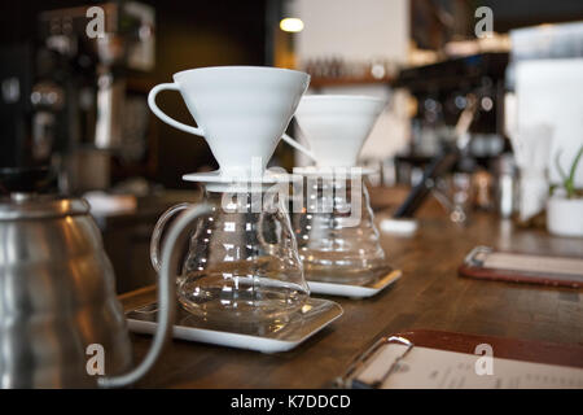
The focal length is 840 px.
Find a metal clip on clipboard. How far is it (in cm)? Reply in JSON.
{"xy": [365, 357], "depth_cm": 73.8}
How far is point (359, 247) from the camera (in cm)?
102.4
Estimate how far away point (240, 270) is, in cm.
81.9
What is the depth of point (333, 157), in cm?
98.5
